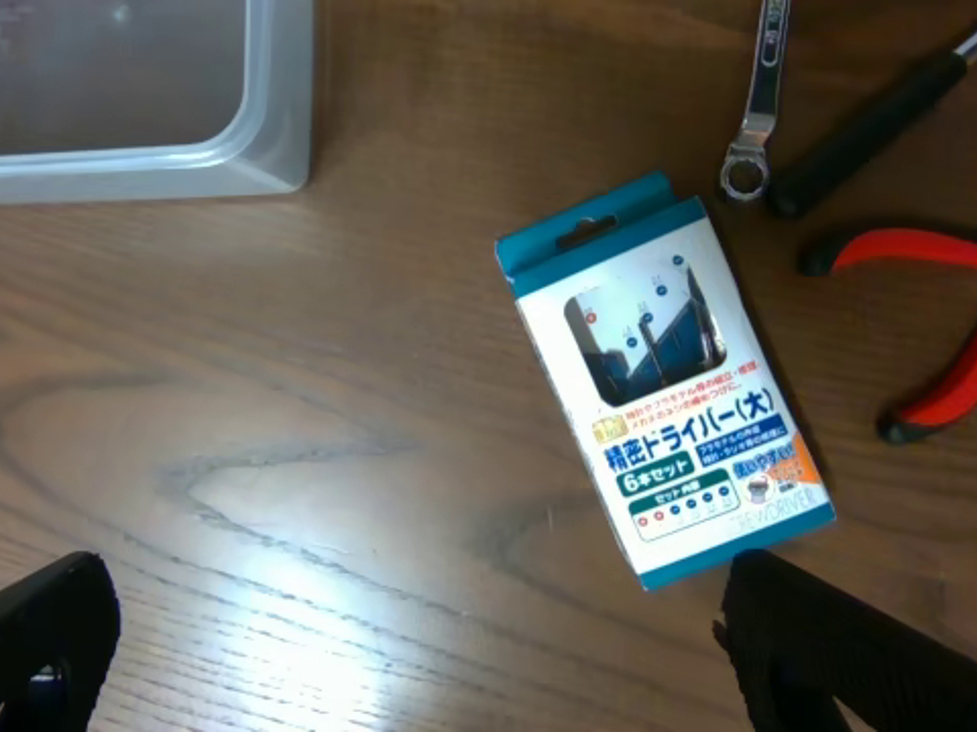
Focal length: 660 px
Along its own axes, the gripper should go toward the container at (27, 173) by 12 centimetres to the left and 4 centimetres up.
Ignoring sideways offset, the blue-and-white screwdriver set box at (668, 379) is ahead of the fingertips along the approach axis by 15 centimetres.
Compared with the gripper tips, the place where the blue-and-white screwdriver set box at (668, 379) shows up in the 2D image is higher.
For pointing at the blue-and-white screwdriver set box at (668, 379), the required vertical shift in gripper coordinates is down.
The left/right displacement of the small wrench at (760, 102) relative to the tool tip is 13 centimetres to the right.
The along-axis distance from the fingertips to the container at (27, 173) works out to 14 centimetres.
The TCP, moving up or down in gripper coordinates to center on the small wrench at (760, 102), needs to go 6 centimetres up.
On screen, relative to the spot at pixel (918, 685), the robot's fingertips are higher.
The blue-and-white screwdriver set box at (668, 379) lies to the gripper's right.
